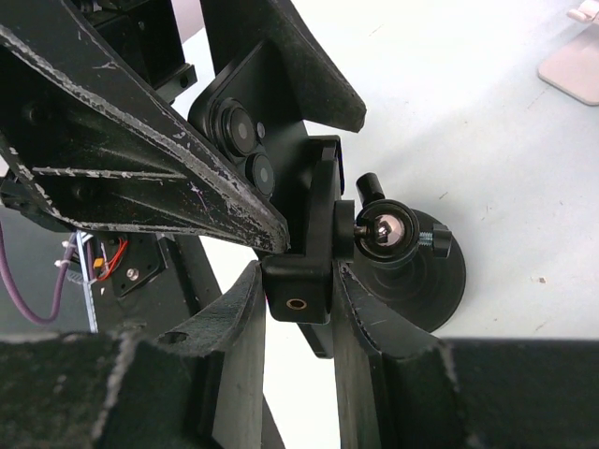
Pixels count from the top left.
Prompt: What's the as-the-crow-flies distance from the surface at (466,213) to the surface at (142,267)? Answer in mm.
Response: 354 mm

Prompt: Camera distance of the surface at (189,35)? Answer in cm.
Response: 60.9 cm

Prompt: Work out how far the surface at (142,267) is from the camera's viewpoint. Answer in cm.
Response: 42.8 cm

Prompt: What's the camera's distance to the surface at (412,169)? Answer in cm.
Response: 35.5 cm

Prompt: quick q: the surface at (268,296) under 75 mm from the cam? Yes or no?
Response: no

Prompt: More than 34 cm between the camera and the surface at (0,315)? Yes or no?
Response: yes

